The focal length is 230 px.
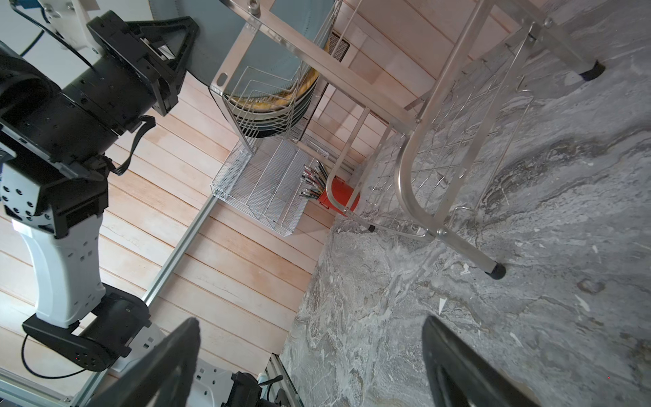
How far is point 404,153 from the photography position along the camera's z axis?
0.22 metres

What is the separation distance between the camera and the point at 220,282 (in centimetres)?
78.0

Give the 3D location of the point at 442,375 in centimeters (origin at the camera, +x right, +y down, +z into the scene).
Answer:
(4.8, 6.0, 8.3)

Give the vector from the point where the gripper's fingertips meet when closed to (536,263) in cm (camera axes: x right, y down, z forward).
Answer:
(21.1, 0.5, 11.6)

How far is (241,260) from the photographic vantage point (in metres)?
0.81

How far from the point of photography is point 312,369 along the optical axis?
1.570ft

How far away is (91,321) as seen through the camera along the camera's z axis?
37.7cm

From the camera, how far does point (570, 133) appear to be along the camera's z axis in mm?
241

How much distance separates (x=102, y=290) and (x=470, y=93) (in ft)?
2.42

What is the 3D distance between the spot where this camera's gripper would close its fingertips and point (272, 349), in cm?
81.2

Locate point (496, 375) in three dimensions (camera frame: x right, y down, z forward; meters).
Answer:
(0.053, 0.046, 0.064)

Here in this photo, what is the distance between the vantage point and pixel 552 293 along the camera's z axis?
0.623ft

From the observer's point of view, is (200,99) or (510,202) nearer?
(510,202)

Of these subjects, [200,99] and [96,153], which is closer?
[96,153]

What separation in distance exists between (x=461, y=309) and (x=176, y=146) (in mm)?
943

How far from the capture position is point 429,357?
90mm

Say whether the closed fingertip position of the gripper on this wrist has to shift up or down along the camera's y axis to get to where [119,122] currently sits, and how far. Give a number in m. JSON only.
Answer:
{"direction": "up", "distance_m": 0.128}

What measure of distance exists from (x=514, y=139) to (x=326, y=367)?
0.47m

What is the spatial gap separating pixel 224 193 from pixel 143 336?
459 mm

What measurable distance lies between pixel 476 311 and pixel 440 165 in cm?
26.3

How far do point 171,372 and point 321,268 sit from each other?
694mm

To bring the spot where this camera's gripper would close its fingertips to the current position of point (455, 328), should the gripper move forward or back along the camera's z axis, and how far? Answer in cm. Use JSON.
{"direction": "forward", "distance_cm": 15.4}

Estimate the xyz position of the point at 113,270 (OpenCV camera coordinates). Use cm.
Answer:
(-60.8, 20.7, 70.7)

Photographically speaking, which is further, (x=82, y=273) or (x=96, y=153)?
(x=82, y=273)

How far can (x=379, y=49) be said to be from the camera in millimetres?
588

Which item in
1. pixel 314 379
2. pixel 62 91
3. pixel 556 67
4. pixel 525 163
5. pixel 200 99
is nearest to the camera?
pixel 62 91

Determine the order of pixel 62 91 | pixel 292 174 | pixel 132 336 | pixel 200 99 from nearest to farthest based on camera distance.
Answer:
pixel 62 91, pixel 132 336, pixel 292 174, pixel 200 99
